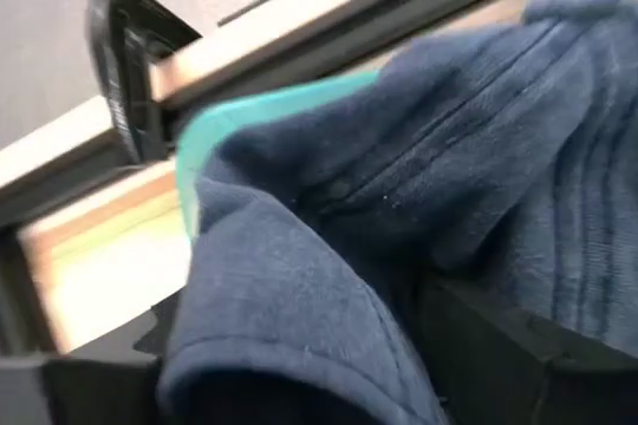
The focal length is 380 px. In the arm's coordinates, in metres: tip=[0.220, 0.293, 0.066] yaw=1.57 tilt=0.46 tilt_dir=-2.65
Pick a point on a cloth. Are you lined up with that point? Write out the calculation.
Cloth: at (310, 272)
Spot straight below the gripper: (335, 282)
Gap right in the image ~ 0.000 m
Gap up in the image ~ 0.006 m
Image right, in the arm's axes = (cos(yaw), sin(yaw)) = (cos(1.57), sin(1.57)) = (0.001, 1.000)
Image up, in the arm's axes = (-sin(yaw), cos(yaw)) = (-1.000, 0.001)
Move = gap right * image right + gap up * image up = 0.000 * (0.001, 1.000) + 0.006 * (-1.000, 0.001) = (-0.006, 0.000) m
Target = tip + move = (0.220, 0.293) + (-0.006, 0.000) = (0.214, 0.293) m
Length of the move = sqrt((-0.006)**2 + 0.000**2) = 0.006 m
Lined up (within 0.02 m)? 0.006 < 0.02, so yes
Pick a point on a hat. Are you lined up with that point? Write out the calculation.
Hat: at (274, 307)
Spot straight below the gripper: (335, 282)
Gap right in the image ~ -0.004 m
Gap up in the image ~ 0.001 m
Image right, in the arm's axes = (cos(yaw), sin(yaw)) = (cos(1.57), sin(1.57)) = (0.001, 1.000)
Image up, in the arm's axes = (-sin(yaw), cos(yaw)) = (-1.000, 0.001)
Move = gap right * image right + gap up * image up = -0.004 * (0.001, 1.000) + 0.001 * (-1.000, 0.001) = (-0.001, -0.004) m
Target = tip + move = (0.220, 0.293) + (-0.001, -0.004) = (0.219, 0.289) m
Length of the move = sqrt((-0.001)**2 + (-0.004)**2) = 0.004 m
Lined up (within 0.02 m)? 0.004 < 0.02, so yes
